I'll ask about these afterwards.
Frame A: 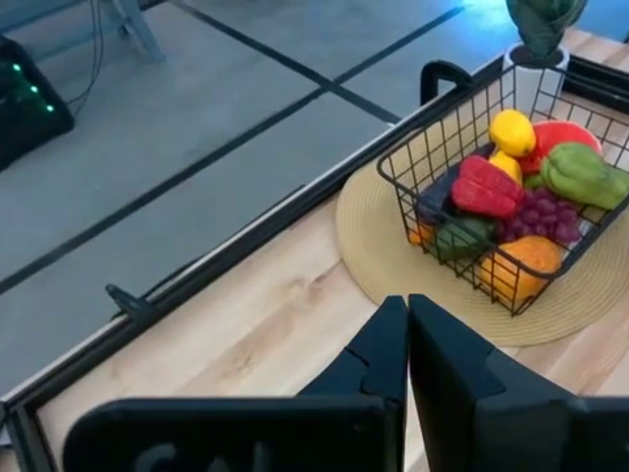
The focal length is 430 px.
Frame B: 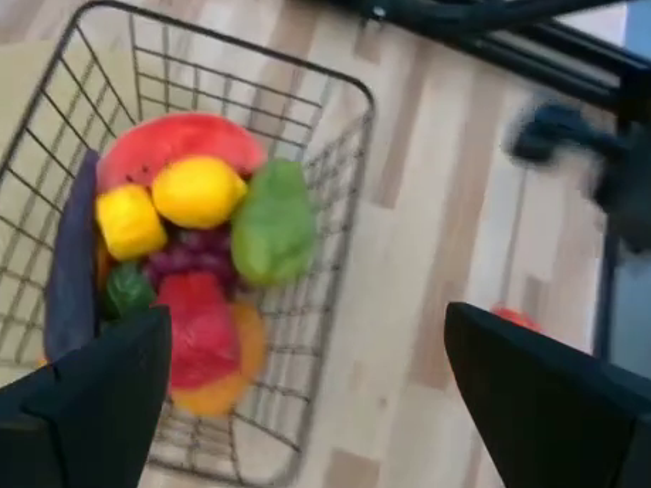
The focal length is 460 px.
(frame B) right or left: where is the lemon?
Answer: left
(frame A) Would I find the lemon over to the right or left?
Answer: right
